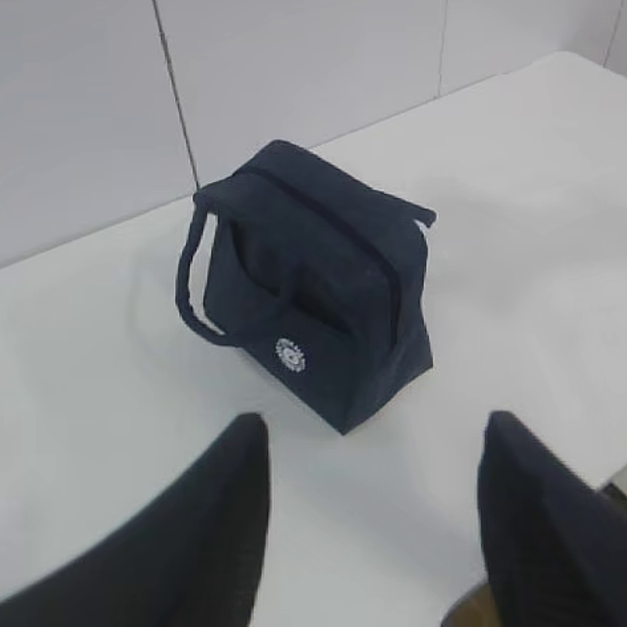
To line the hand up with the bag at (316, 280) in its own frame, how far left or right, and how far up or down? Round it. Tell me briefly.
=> It's 0.04 m to the left and 0.10 m down.
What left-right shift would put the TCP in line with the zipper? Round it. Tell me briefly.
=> It comes to 0.06 m to the left.
